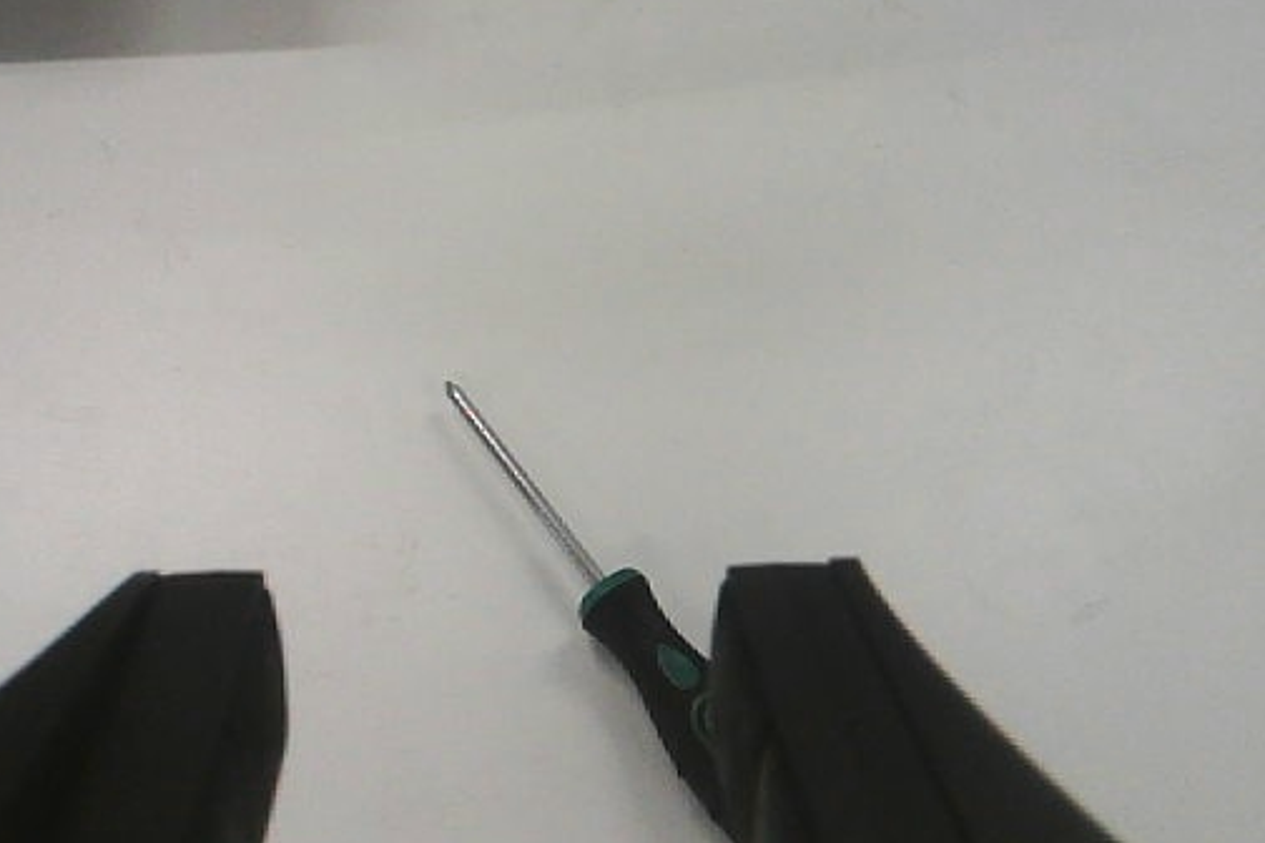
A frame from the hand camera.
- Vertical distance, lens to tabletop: 389 mm
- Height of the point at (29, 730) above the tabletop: 307 mm
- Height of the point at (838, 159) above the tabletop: 0 mm
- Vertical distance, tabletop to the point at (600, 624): 17 mm
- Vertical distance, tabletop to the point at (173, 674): 301 mm
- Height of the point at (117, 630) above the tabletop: 299 mm
